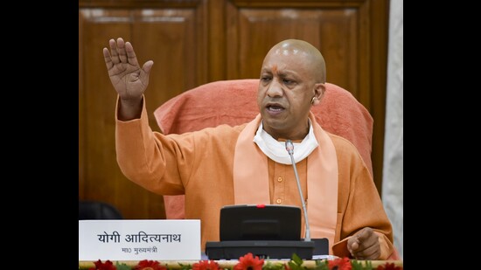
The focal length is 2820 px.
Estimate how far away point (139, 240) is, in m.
6.724
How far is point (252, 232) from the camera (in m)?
6.787
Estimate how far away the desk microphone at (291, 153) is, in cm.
702.9
